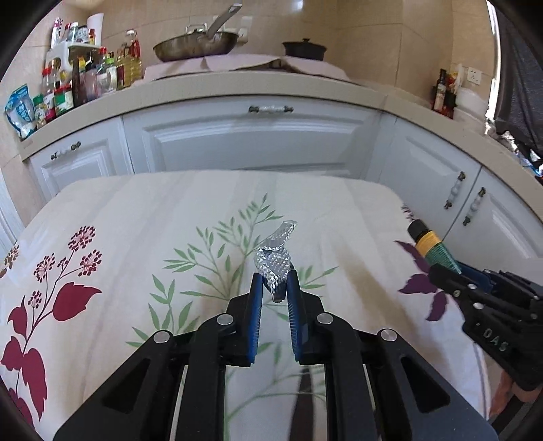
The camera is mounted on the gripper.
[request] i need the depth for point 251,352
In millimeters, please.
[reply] 64 mm
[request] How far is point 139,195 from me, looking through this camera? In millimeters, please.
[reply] 283 mm
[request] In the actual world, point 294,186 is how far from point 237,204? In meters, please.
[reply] 0.098 m
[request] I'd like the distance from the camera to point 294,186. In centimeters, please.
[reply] 32.2 cm
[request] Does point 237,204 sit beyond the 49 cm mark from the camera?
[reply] no
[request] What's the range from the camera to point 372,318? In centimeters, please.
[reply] 15.9 cm
